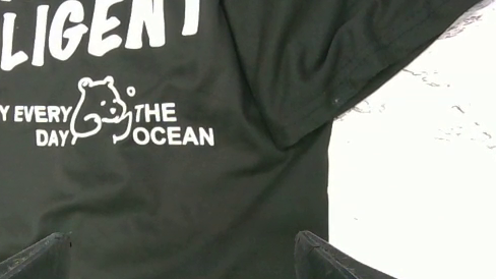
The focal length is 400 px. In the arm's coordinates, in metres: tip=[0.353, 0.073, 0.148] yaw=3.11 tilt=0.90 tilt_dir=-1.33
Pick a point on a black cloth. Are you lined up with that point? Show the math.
Black cloth: at (138, 100)
Going straight down, the gripper lands at: (248, 214)
Gap right in the image ~ -0.080 m
Gap up in the image ~ 0.083 m
Image right, in the arm's axes = (cos(yaw), sin(yaw)) = (cos(3.11), sin(3.11)) = (-1.000, 0.032)
Image up, in the arm's axes = (-sin(yaw), cos(yaw)) = (-0.032, -1.000)
Move = gap right * image right + gap up * image up = -0.080 * (-1.000, 0.032) + 0.083 * (-0.032, -1.000) = (0.077, -0.086) m
Target = tip + move = (0.353, 0.073) + (0.077, -0.086) = (0.430, -0.013) m
Distance to move = sqrt(0.077**2 + (-0.086)**2) = 0.115 m
Lined up (within 0.02 m)? 0.115 >= 0.02, so no
